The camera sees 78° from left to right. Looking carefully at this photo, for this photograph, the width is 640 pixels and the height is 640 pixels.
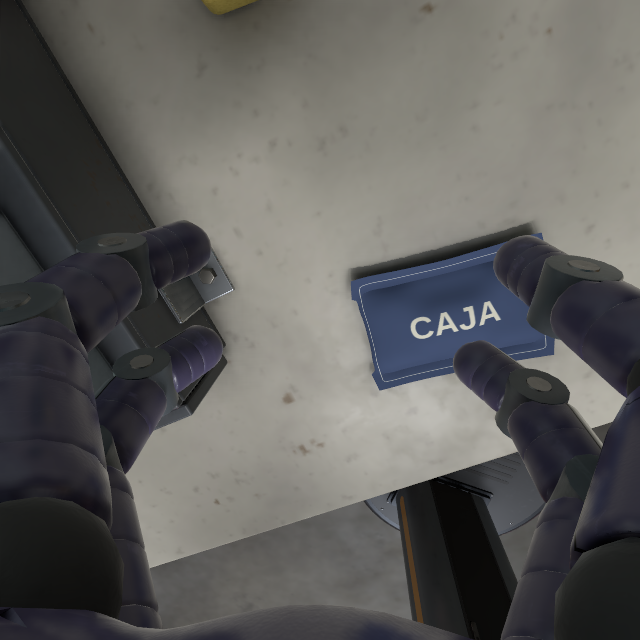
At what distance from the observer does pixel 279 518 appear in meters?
0.399

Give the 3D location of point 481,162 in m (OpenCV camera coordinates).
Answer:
(0.113, -0.110, 0.275)

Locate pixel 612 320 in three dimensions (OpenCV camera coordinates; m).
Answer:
(0.067, 0.000, 0.090)

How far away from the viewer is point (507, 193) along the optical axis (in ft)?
0.919

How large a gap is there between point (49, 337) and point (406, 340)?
0.855 feet

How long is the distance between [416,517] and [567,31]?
95.4cm

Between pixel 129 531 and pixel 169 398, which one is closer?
pixel 129 531

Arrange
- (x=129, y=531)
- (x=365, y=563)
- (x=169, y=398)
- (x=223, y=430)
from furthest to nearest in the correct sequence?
(x=365, y=563), (x=223, y=430), (x=169, y=398), (x=129, y=531)

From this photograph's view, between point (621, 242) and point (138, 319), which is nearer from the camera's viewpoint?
point (138, 319)

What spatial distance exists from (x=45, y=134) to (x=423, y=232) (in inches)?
9.89

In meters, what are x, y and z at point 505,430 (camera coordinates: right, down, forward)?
(0.066, 0.039, 0.139)

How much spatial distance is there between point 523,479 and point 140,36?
1213 millimetres

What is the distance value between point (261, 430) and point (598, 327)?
12.37 inches

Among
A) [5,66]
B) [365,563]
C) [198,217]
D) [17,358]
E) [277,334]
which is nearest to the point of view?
[17,358]

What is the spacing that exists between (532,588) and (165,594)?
6.950 feet

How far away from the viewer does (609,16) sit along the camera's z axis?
242mm

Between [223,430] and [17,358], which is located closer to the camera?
[17,358]

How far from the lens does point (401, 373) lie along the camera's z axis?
0.324m

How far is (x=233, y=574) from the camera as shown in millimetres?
1638

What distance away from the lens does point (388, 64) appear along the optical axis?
0.259m

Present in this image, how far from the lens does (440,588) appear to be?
76.7cm

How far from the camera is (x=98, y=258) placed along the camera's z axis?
10.5 cm

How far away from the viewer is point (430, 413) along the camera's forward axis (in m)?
0.345
